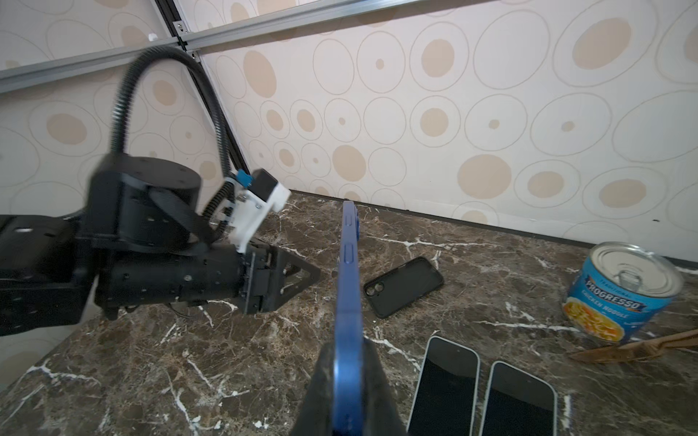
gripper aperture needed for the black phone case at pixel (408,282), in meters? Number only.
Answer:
0.07
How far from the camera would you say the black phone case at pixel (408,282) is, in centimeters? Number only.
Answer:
48
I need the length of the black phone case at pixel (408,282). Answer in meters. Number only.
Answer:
0.15
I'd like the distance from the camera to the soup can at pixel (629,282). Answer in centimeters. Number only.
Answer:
30
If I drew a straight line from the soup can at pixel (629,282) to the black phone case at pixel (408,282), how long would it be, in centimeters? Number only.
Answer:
29
